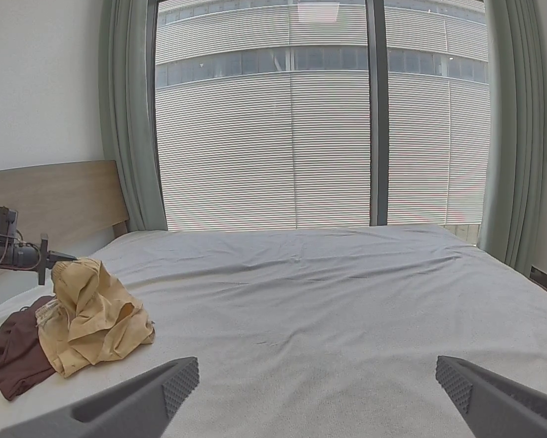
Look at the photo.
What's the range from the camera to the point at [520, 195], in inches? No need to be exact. From the viewpoint of this photo, the point at [520, 195] is 44 in away.
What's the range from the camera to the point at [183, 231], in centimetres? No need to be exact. The point at [183, 231] lies at roughly 158 cm from the camera.
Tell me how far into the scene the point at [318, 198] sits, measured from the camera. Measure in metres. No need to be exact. Relative to the camera, the point at [318, 198] sits at a depth of 1.60 m.
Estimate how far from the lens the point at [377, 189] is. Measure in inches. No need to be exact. The point at [377, 189] lies at roughly 56 in from the camera.
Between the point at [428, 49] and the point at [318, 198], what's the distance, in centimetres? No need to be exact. The direct distance between the point at [428, 49] and the point at [318, 198] works out to 117 cm.
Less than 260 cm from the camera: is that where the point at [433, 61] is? Yes.
